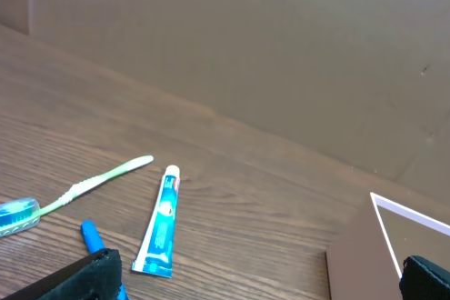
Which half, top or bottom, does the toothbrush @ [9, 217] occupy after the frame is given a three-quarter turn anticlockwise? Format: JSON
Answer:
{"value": "top"}
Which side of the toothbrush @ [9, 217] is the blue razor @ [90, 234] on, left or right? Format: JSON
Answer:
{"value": "right"}
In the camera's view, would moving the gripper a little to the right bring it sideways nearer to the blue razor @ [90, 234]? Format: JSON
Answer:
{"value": "no"}
